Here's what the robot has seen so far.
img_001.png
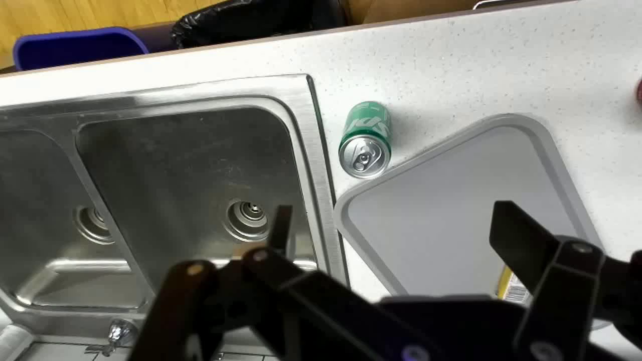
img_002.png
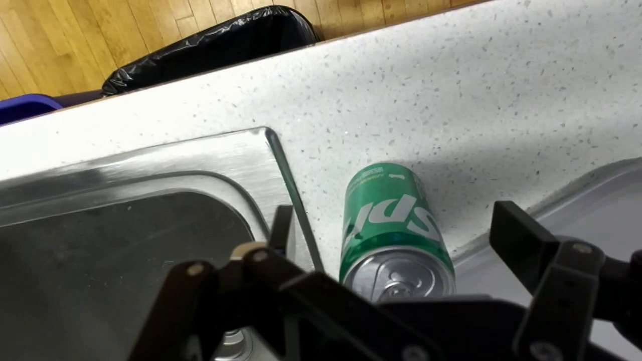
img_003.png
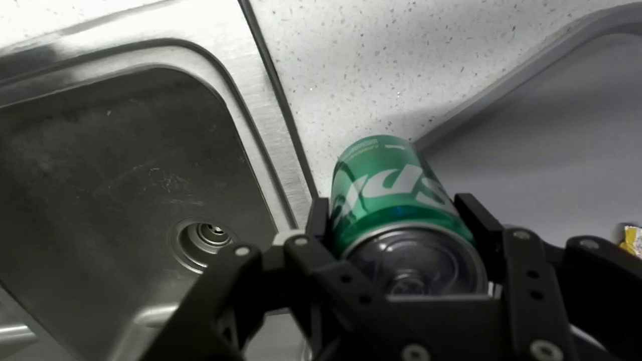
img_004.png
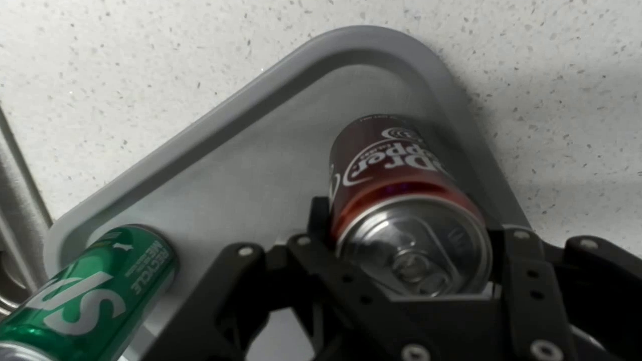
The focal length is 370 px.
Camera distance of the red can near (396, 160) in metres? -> 0.144 m
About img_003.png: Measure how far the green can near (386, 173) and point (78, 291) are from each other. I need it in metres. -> 0.561 m
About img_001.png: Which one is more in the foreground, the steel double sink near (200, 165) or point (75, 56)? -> the steel double sink near (200, 165)
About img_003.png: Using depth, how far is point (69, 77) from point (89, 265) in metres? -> 0.368 m
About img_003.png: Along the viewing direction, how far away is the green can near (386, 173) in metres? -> 0.158 m
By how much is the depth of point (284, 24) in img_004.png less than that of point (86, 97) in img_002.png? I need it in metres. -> 0.563 m
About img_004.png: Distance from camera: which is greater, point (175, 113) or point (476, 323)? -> point (175, 113)
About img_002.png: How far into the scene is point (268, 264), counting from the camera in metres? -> 0.107 m
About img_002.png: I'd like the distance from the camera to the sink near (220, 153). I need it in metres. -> 0.266 m
